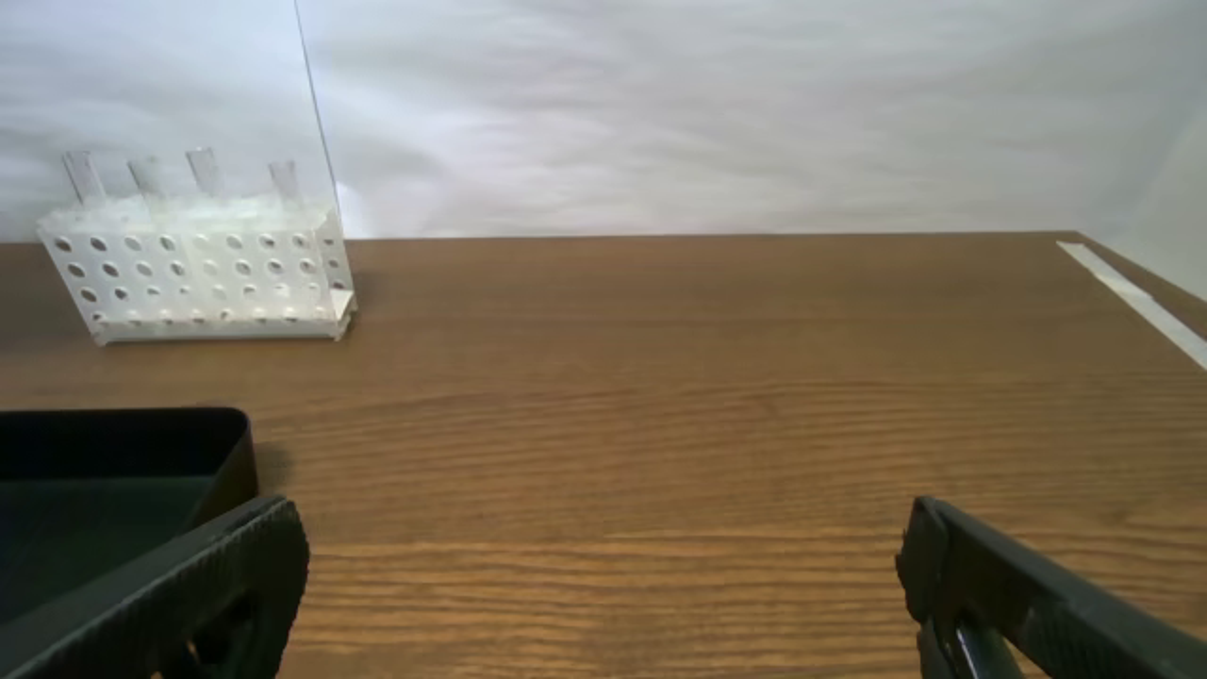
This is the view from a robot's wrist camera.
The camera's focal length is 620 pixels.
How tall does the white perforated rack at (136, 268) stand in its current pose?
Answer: 9.0 centimetres
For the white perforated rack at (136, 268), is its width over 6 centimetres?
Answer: Yes
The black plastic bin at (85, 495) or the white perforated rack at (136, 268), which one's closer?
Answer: The black plastic bin
